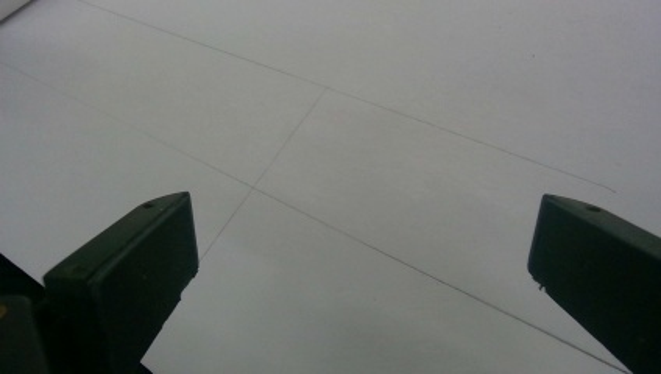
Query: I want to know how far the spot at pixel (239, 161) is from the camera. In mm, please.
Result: 225
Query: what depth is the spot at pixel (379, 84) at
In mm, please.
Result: 244
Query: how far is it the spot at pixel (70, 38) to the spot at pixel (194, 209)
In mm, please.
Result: 234
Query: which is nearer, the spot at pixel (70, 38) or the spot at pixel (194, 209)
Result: spot at pixel (194, 209)
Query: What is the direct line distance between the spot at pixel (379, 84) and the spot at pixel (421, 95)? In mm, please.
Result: 31
